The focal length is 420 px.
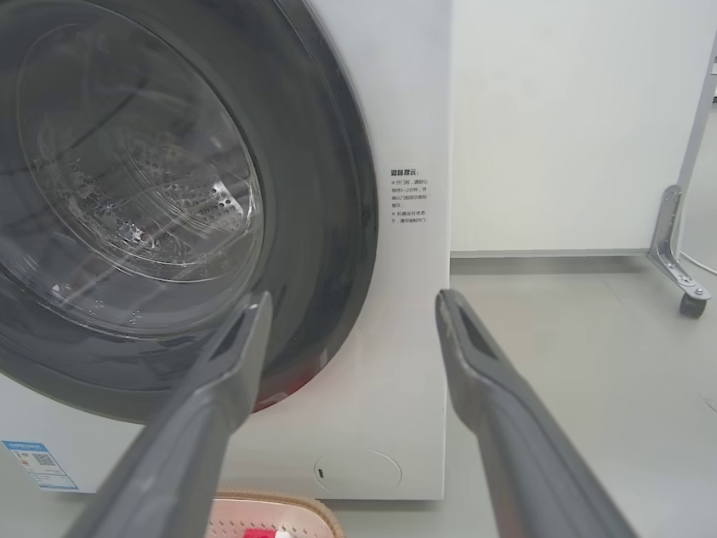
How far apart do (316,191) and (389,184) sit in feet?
0.200

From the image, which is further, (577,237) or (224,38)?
(577,237)

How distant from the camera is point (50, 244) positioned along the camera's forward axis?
0.438 metres

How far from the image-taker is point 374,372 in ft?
1.453

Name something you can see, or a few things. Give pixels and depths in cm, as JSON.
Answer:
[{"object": "basket", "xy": [266, 519], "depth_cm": 45.1}]

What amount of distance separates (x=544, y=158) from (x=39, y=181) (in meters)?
0.924

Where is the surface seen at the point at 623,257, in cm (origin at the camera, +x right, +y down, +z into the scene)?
(72.3, -3.2, 112.3)

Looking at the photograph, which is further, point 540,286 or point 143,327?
point 540,286

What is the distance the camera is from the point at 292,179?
340 mm

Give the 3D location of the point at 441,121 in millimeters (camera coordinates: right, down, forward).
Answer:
(64, -114, 329)

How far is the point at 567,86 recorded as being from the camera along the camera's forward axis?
882 mm

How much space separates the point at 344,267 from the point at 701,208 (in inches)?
62.95

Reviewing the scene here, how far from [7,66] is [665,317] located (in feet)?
3.788

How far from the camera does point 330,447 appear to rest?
0.501 m

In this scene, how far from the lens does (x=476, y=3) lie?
0.841 meters

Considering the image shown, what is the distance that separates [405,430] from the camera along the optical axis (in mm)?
482

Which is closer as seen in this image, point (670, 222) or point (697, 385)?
point (697, 385)

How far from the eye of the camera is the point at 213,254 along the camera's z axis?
1.444 ft
